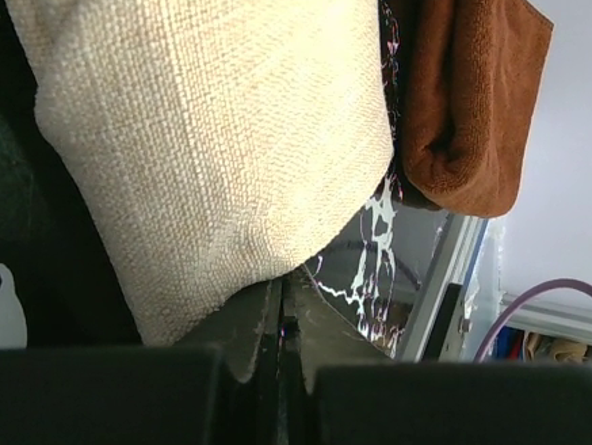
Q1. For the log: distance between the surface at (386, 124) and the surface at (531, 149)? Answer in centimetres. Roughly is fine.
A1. Approximately 44 cm

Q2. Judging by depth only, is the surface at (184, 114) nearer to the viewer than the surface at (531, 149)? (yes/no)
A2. Yes

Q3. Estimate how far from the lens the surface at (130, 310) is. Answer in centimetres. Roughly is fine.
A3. Approximately 11 cm

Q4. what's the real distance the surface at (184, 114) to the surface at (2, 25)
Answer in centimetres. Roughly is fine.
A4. Approximately 3 cm

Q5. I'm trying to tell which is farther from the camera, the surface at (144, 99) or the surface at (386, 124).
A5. The surface at (386, 124)

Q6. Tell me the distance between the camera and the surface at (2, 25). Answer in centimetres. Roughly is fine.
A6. Approximately 8 cm

